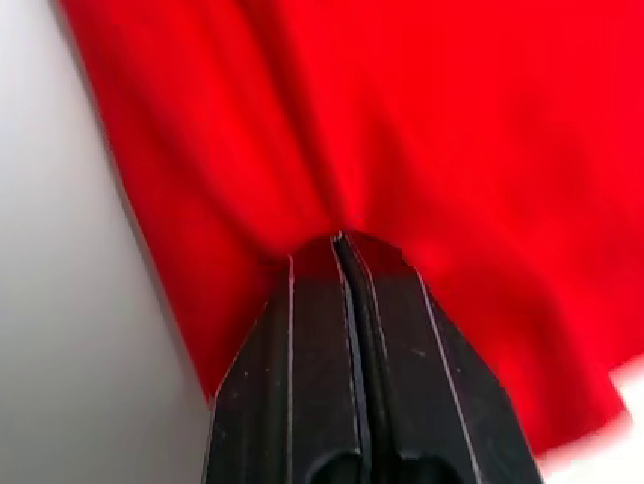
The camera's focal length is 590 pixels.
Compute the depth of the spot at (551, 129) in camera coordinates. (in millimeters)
113 mm, roughly.
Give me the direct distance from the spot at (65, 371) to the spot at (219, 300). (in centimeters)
Estimated: 2.6 cm.
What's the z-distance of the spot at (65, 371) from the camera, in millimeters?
Roughly 91 mm from the viewpoint.
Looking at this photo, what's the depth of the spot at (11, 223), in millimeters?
91 mm or so.
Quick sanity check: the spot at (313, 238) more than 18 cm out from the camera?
No
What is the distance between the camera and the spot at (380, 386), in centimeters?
Approximately 6.3 cm.
